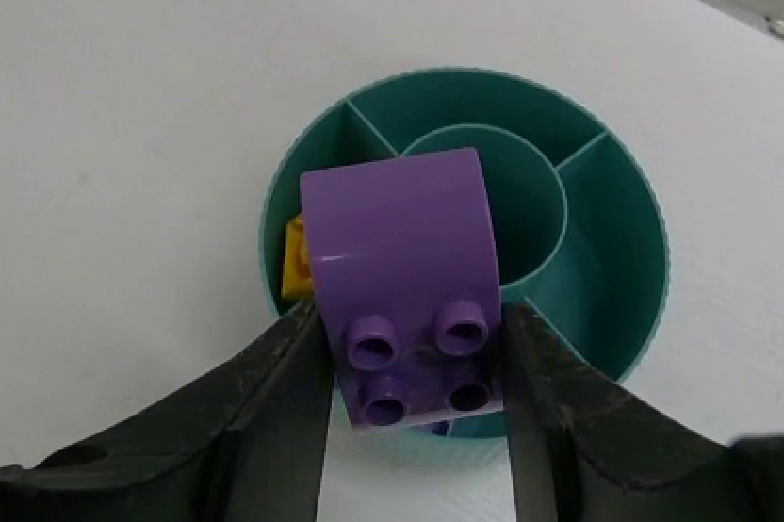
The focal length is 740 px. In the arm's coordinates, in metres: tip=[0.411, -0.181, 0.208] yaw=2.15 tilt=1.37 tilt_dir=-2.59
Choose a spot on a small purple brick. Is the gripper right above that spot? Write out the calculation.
Small purple brick: at (398, 230)
Spot straight below the gripper: (415, 317)
Error right in the picture ≈ -0.005 m
Error up in the picture ≈ 0.006 m
Picture right, in the arm's axes = (cos(yaw), sin(yaw)) = (cos(2.15), sin(2.15)) = (-0.547, 0.837)
Picture up, in the arm's axes = (-sin(yaw), cos(yaw)) = (-0.837, -0.547)
Move = error right × picture right + error up × picture up = -0.005 × (-0.547, 0.837) + 0.006 × (-0.837, -0.547) = (-0.002, -0.007) m
Goal = tip + move = (0.411, -0.181) + (-0.002, -0.007) = (0.409, -0.188) m
Length of the move = √((-0.002)² + (-0.007)²) = 0.007 m
Lined up (within 0.02 m)? 0.007 < 0.02, so yes
